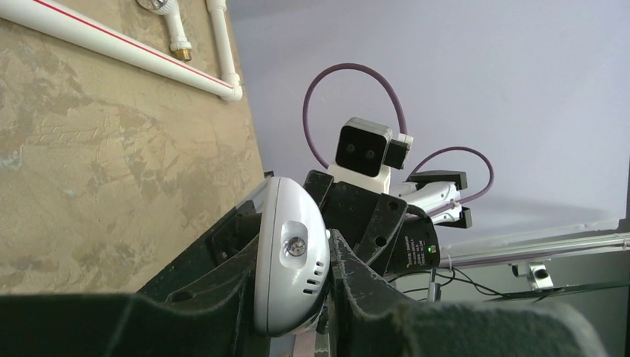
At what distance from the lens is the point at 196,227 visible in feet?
1.410

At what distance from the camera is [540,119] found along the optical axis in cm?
78.2

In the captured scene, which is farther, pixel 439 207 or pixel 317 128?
pixel 317 128

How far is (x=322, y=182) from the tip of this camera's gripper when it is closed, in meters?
0.116

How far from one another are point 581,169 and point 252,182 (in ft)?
2.705

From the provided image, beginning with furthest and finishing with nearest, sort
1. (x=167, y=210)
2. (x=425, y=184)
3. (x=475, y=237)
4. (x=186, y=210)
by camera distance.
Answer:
(x=475, y=237) > (x=425, y=184) > (x=186, y=210) > (x=167, y=210)

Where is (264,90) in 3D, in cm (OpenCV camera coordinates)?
(-13.9, -22.5, 79.1)

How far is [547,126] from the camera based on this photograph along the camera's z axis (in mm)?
786

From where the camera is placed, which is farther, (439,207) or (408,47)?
(408,47)

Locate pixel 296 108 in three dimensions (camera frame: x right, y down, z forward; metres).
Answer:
(-0.058, -0.182, 0.798)

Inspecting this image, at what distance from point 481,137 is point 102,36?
798 mm

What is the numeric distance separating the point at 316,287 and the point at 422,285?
0.843 meters

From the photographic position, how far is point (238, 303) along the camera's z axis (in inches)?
2.88

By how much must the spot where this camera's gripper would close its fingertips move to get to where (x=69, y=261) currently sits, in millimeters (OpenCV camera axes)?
(-184, 37, 93)

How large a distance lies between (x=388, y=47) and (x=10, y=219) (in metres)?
0.741

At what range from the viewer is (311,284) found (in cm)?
8.7

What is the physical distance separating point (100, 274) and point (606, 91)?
1.042m

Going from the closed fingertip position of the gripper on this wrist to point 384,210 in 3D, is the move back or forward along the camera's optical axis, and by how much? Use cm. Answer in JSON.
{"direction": "forward", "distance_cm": 9.7}

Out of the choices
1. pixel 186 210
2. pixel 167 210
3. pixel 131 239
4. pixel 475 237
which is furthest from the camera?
pixel 475 237

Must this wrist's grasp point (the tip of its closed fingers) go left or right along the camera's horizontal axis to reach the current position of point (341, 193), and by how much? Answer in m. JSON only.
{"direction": "right", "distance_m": 0.026}

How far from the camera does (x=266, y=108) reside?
801mm

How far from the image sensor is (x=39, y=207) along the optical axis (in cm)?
22.6

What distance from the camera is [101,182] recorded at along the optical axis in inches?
11.12

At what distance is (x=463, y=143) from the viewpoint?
2.649 ft

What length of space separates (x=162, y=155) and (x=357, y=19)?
22.49 inches

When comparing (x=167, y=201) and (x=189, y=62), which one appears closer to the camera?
(x=167, y=201)

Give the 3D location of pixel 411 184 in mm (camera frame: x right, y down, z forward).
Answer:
(166, 6, 576)
